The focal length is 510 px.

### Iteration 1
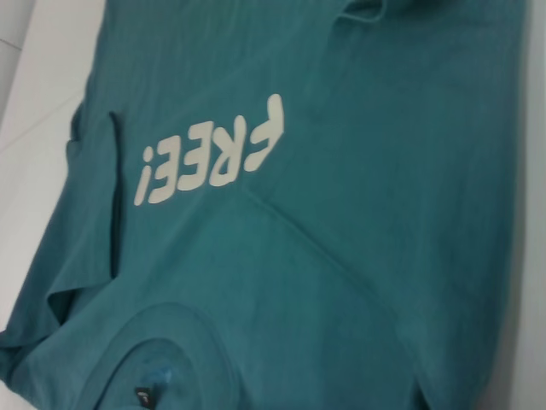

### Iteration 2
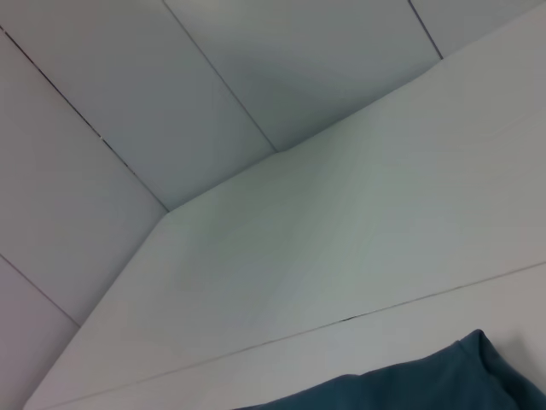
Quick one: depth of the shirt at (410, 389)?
roughly 15.0 inches
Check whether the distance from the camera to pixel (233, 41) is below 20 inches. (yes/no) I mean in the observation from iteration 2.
no
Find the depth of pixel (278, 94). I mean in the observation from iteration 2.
roughly 42.3 inches
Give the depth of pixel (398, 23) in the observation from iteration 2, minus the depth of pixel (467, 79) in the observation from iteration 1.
27.1 inches
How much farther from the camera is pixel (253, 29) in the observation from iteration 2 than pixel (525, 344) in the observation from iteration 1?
32.0 inches
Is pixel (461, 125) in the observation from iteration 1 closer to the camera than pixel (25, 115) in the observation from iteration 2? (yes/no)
yes
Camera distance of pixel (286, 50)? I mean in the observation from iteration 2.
roughly 39.9 inches
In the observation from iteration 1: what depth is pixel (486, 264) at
roughly 8.2 inches
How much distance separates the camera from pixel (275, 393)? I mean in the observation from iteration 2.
roughly 20.2 inches
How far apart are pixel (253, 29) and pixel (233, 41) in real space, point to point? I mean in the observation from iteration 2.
roughly 2.0 inches
